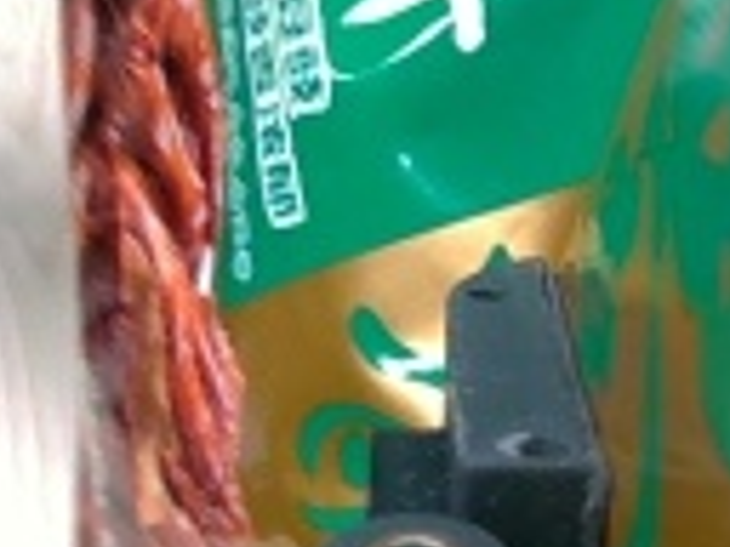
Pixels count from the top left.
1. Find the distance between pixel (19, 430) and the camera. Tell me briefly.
The distance between the lens and pixel (19, 430) is 28.2 centimeters.
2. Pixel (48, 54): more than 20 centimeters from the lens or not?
yes
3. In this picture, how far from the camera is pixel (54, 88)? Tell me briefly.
From the viewpoint of this photo, pixel (54, 88) is 40.3 centimeters away.
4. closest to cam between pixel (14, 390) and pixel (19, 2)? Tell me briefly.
The nearer to the camera, of pixel (14, 390) and pixel (19, 2), is pixel (14, 390).
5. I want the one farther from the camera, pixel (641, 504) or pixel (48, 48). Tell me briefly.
Of pixel (641, 504) and pixel (48, 48), the camera is farther from pixel (48, 48).
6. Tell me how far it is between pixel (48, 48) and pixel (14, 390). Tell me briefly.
The distance of pixel (48, 48) from pixel (14, 390) is about 17.0 centimeters.
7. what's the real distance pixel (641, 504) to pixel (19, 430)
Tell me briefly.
Between pixel (641, 504) and pixel (19, 430), the distance is 22.5 centimeters.
